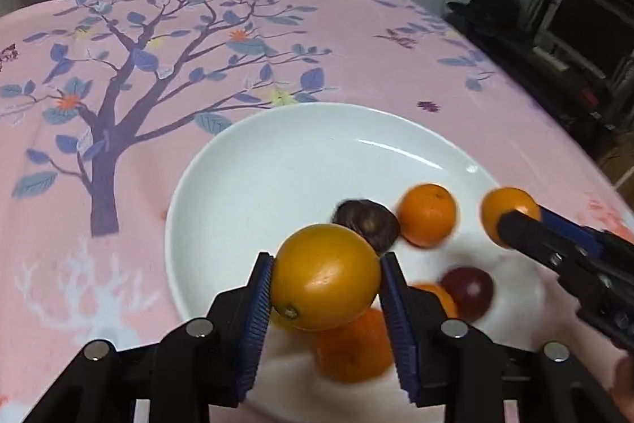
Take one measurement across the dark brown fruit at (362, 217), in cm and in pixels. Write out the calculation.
True size ≈ 4.4 cm
Endpoints: (341, 202), (395, 241)
Size in the image = √((395 − 341)² + (241 − 202)²) = 67 px
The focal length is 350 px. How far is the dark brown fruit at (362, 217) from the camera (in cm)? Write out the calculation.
Depth = focal length × true size ÷ size in the image = 350 × 4.4 ÷ 67 = 23.0 cm
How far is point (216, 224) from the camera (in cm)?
21.5
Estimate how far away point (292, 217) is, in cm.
24.1
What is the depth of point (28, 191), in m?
0.20
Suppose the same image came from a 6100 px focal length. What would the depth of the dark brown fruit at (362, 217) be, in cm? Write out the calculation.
Depth = focal length × true size ÷ size in the image = 6100 × 4.4 ÷ 67 = 400.6 cm
